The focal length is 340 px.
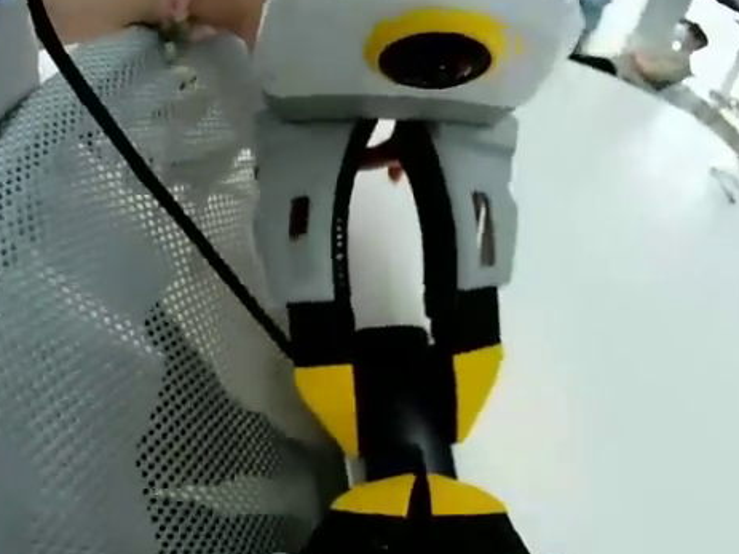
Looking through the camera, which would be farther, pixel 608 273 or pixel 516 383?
pixel 608 273

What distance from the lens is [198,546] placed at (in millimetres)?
97

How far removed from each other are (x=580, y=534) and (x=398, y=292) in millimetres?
156

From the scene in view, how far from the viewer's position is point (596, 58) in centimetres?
141.8

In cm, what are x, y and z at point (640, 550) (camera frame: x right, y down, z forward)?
(13.5, 13.9, 8.5)

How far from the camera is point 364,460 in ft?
0.405

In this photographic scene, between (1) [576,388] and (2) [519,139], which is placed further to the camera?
(2) [519,139]

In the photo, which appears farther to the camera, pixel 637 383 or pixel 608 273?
pixel 608 273

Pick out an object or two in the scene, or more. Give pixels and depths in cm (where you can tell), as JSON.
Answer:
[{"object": "black cable", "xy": [158, 189]}, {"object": "white mesh garment", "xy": [47, 380]}, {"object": "remote", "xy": [410, 436], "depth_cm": 12.3}]

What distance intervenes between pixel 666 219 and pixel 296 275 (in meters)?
0.345

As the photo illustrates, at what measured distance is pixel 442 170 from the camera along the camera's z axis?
0.102 meters

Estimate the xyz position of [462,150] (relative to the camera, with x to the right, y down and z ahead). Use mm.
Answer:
(29, -41, 101)

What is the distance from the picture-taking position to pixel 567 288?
18.1 centimetres

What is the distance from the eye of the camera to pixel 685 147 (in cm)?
37.9

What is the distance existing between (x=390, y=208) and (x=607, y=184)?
218 millimetres

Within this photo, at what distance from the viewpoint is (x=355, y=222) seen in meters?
0.204

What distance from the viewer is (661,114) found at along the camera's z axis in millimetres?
471
